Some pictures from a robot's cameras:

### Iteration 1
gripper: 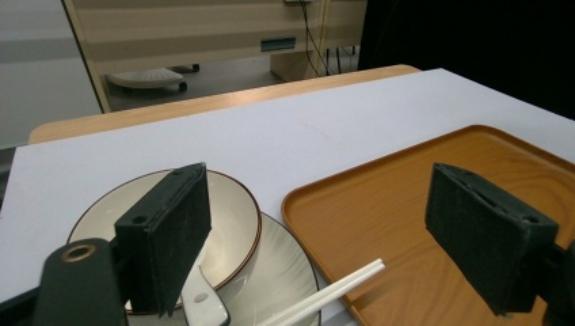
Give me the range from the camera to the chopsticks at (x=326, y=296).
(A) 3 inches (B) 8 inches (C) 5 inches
(B) 8 inches
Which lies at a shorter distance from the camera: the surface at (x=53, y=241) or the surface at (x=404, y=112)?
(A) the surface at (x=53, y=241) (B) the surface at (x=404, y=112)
(A) the surface at (x=53, y=241)
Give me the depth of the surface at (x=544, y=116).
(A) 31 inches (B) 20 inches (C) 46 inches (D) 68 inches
(B) 20 inches
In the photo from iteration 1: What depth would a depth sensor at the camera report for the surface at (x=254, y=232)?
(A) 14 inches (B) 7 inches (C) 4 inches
(B) 7 inches

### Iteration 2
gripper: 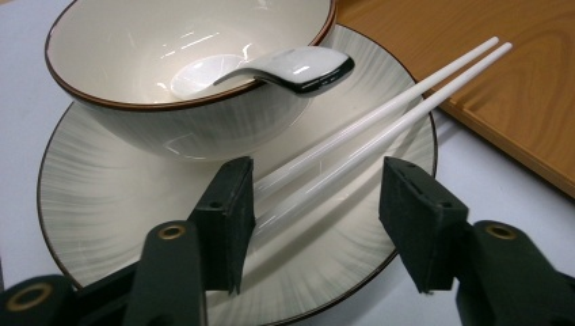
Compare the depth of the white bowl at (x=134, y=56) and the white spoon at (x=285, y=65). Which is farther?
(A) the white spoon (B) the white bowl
(B) the white bowl

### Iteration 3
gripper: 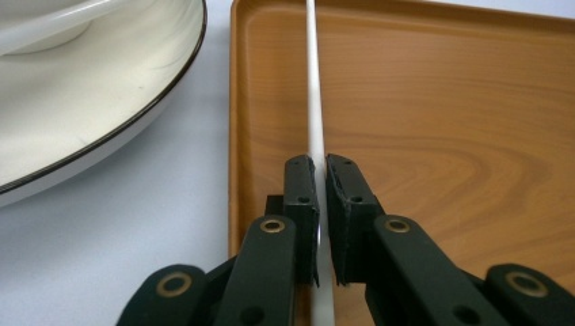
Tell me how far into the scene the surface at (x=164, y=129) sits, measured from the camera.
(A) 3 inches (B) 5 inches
(B) 5 inches

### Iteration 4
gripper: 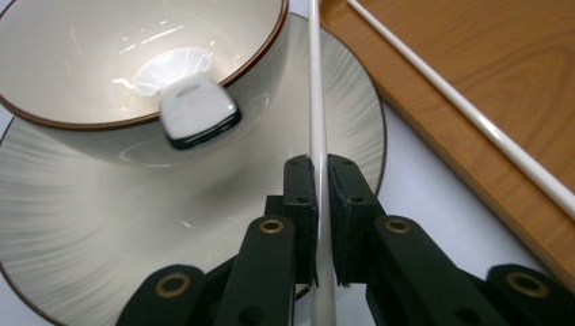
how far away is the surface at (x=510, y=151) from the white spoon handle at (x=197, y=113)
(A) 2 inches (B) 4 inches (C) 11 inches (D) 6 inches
(D) 6 inches
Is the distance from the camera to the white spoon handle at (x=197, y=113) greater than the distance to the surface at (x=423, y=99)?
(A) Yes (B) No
(B) No
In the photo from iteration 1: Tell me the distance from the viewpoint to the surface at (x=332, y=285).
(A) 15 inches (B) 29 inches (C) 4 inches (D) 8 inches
(D) 8 inches
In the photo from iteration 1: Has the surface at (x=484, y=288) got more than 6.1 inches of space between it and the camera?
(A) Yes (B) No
(B) No
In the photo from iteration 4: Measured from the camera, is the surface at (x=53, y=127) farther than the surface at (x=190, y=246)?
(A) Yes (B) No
(B) No
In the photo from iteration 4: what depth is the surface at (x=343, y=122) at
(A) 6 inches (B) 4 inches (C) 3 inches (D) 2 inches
(A) 6 inches
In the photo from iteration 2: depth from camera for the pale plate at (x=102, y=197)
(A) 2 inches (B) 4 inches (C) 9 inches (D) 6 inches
(D) 6 inches
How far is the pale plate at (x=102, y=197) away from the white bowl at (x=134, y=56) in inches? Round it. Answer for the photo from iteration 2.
3 inches
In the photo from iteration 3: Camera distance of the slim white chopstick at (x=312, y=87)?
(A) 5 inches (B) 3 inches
(A) 5 inches
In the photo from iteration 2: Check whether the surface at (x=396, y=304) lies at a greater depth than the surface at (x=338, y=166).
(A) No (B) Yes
(A) No
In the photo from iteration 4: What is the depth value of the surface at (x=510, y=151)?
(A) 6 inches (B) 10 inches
(A) 6 inches
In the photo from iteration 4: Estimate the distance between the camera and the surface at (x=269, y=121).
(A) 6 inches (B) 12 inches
(A) 6 inches
